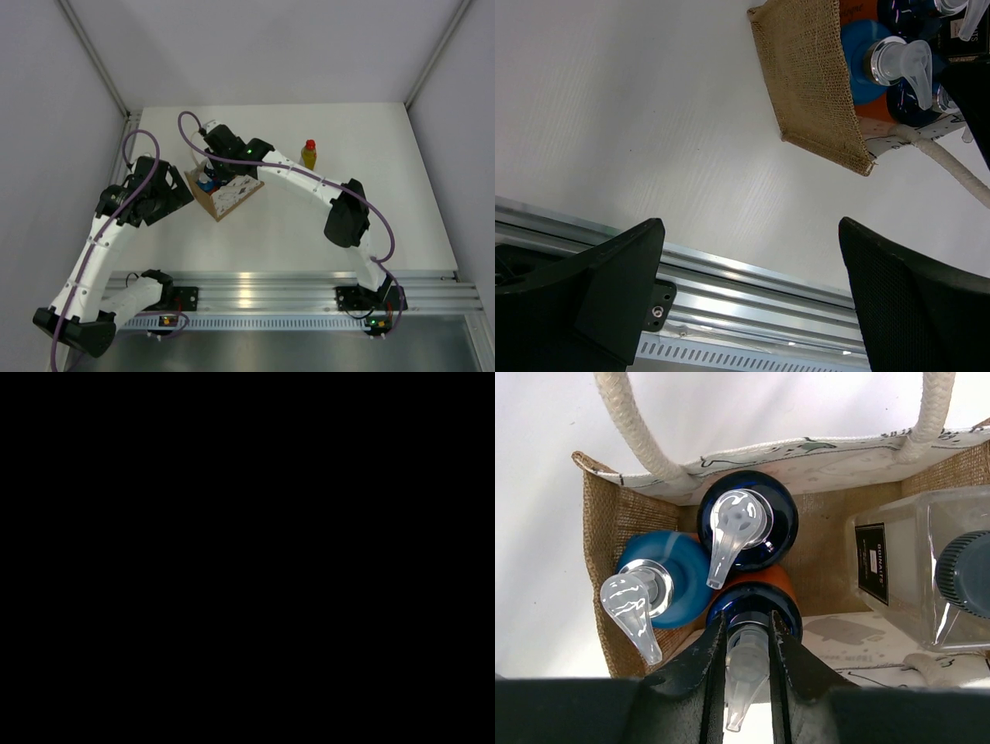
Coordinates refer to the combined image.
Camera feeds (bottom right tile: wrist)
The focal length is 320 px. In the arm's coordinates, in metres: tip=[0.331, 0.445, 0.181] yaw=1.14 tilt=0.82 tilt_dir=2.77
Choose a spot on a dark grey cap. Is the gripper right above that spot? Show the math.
Dark grey cap: at (979, 573)
Spot straight below the gripper: (749, 615)
Gap right in the image ≈ 0.091 m
Gap up in the image ≈ 0.022 m
Image right, in the arm's axes = (cos(yaw), sin(yaw)) = (cos(1.14), sin(1.14)) = (0.418, 0.909)
Image up, in the arm's axes = (-sin(yaw), cos(yaw)) = (-0.909, 0.418)
Move = gap right × image right + gap up × image up = 0.091 × (0.418, 0.909) + 0.022 × (-0.909, 0.418) = (0.018, 0.092) m
Target = tip + move = (0.331, 0.445) + (0.018, 0.092) = (0.349, 0.537) m
Distance to move = √(0.018² + 0.092²) = 0.094 m
Lined up (within 0.02 m)? 0.094 ≥ 0.02, so no
